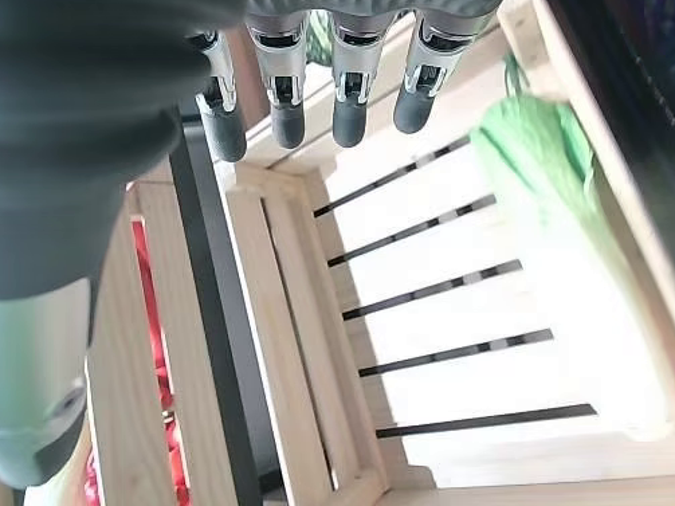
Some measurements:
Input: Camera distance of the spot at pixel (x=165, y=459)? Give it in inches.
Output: 16.6 in
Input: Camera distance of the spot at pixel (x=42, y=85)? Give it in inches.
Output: 1.7 in
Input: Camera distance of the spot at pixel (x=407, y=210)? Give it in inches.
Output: 21.9 in
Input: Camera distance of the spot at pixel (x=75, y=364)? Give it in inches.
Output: 2.6 in
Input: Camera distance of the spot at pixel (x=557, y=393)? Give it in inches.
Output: 18.2 in
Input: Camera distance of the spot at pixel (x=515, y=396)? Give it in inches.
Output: 19.1 in
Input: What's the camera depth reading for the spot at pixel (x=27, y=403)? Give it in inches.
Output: 2.5 in
